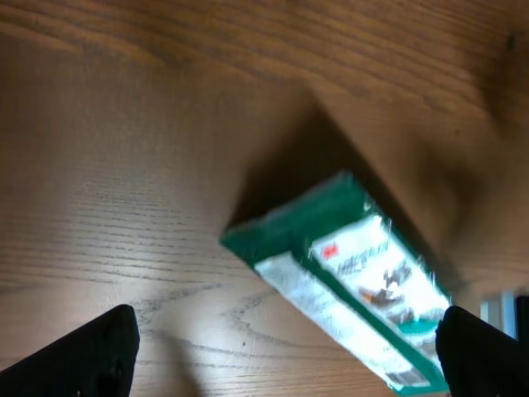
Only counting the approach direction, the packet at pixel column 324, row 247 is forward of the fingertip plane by 171 millimetres.
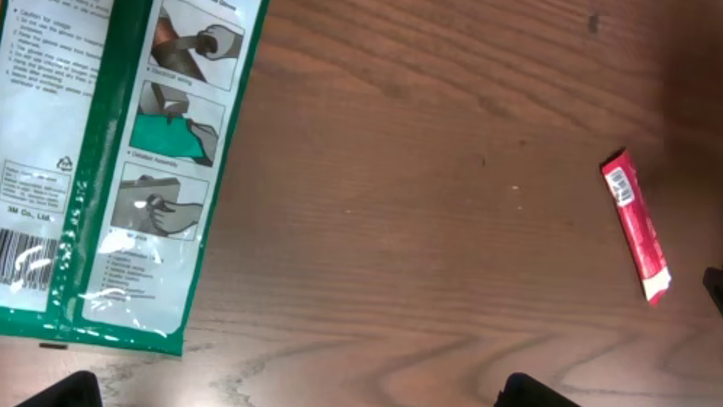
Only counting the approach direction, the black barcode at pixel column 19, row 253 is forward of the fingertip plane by 161 millimetres.
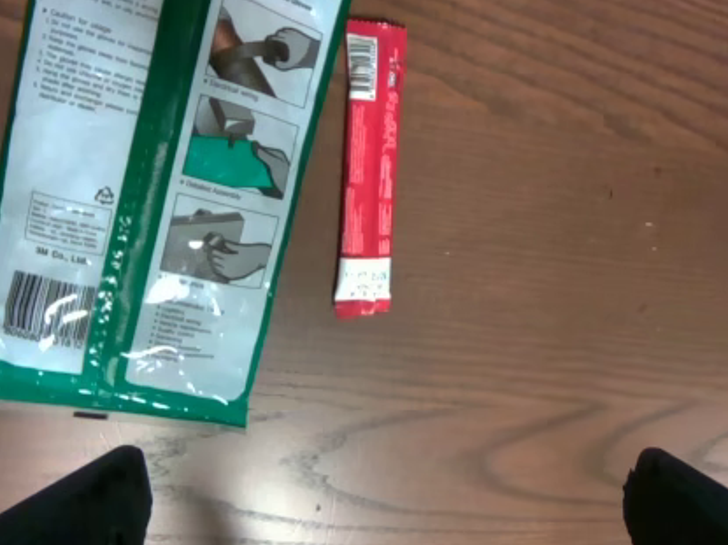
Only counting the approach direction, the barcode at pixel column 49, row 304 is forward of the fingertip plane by 161 millimetres.
